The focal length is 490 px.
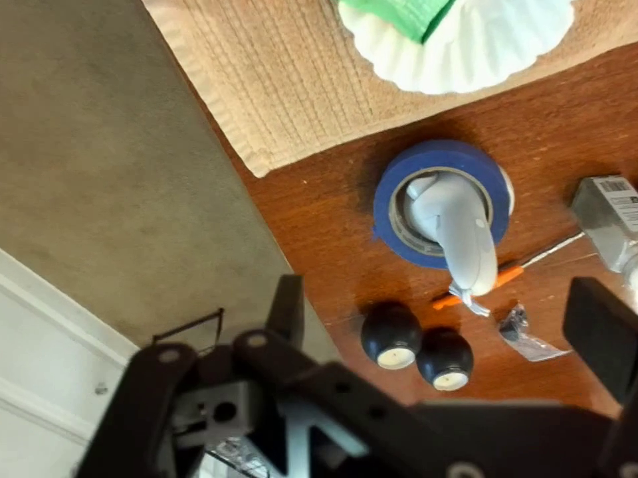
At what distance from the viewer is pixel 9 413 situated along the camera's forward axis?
1315 millimetres

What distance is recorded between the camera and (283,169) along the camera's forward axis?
0.406 meters

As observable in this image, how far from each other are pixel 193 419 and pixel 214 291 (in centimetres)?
155.2

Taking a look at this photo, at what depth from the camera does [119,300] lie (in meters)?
1.635

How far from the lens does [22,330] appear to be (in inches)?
56.21

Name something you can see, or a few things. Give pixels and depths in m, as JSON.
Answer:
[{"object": "table", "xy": [576, 119], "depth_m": 0.394}]

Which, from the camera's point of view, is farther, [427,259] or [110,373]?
[110,373]

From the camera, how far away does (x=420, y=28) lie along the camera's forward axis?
0.300 m

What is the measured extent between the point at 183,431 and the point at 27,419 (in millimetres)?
1520

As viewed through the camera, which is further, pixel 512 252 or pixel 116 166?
pixel 116 166

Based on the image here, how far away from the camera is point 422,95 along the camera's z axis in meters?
0.359

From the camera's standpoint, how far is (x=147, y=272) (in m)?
1.545

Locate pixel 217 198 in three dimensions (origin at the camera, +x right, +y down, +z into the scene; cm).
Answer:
(-27.9, -11.1, 136.2)

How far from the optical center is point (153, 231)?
4.693 ft

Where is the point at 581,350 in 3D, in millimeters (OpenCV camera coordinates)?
(80, 34, 145)

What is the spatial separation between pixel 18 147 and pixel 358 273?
110.6 cm

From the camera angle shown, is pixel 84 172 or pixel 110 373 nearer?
pixel 84 172

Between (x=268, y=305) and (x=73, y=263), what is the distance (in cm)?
61.3
